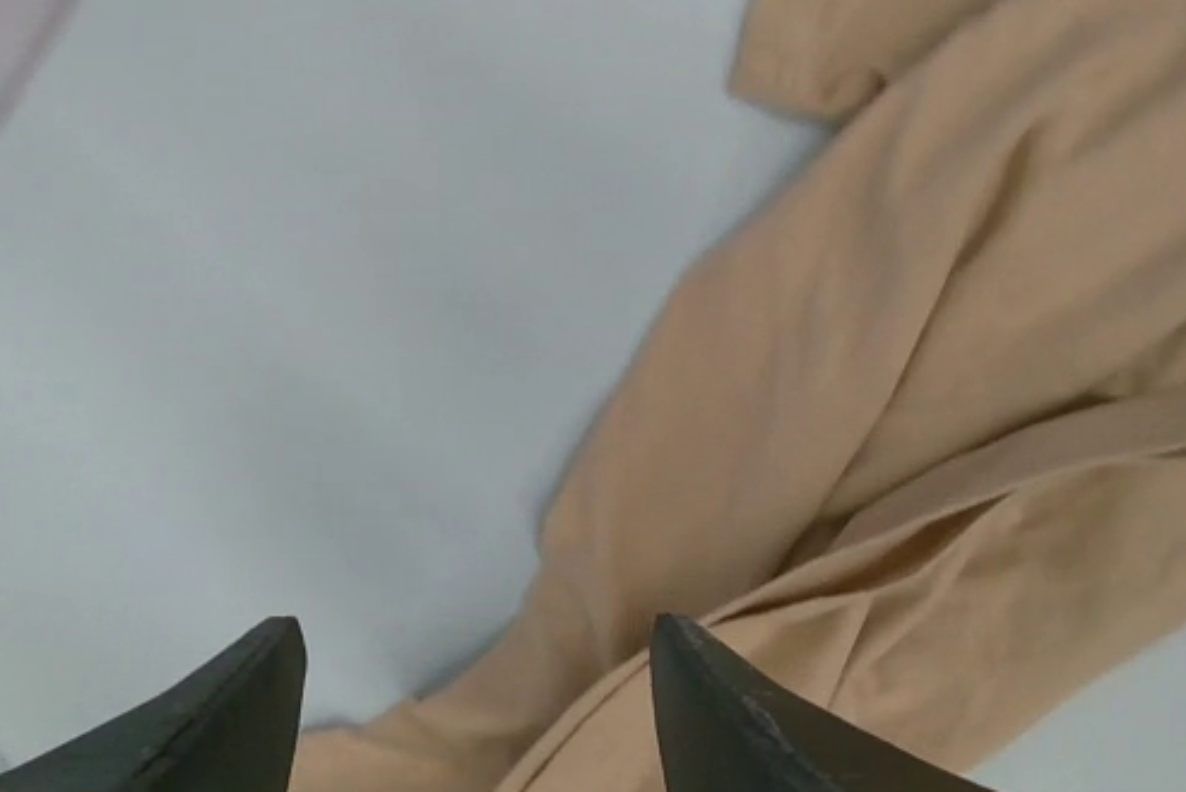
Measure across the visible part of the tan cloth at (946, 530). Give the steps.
Physical size ≈ 19.4 cm
Edge pixels: (644, 350), (1142, 647)
Size in pixels = √((1142 - 644)² + (647 - 350)²) = 580 px
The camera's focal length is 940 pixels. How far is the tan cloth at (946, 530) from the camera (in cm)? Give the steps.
Distance from the camera = focal length × physical size / size in pixels = 940 × 19.4 / 580 = 31.4 cm
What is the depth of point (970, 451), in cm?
31.3
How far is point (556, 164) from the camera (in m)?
0.351
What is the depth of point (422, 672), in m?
0.389
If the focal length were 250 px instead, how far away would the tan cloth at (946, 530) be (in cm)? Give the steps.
Distance from the camera = focal length × physical size / size in pixels = 250 × 19.4 / 580 = 8.4 cm
